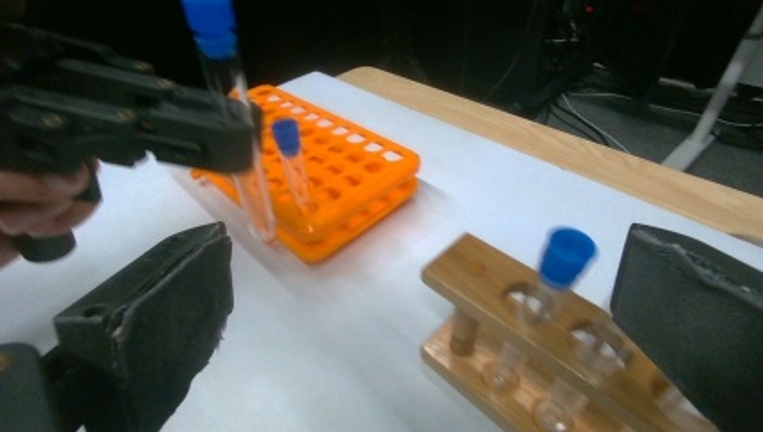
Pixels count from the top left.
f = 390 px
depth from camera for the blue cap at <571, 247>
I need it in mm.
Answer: I'd say 136 mm.
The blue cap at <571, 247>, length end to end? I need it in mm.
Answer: Estimated 22 mm.
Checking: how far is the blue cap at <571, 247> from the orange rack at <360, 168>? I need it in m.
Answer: About 0.20 m, straight-line.
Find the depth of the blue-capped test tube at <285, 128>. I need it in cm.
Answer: The blue-capped test tube at <285, 128> sits about 23 cm away.
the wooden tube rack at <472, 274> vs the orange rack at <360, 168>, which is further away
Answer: I'd go with the orange rack.
